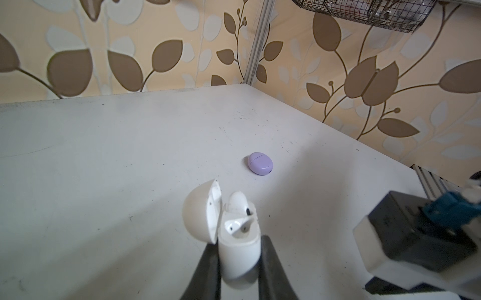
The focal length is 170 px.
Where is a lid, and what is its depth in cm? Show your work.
Pixel: (203, 203)
Edges: (182, 206), (220, 212)
Size in pixels = sqrt((220 - 182)**2 + (212 - 206)**2) = 38 px
Real size ~ 2.1 cm
Depth = focal length * real size / size in pixels = 170 * 2.1 / 38 = 9.4 cm
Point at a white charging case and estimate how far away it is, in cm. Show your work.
Pixel: (219, 222)
Edges: (197, 186), (258, 269)
Size in pixels = sqrt((258 - 197)**2 + (269 - 186)**2) = 103 px
Real size ~ 5.1 cm
Depth = focal length * real size / size in pixels = 170 * 5.1 / 103 = 8.4 cm
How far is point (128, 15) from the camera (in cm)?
37.9
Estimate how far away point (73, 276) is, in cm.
14.5
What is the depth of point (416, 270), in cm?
9.4
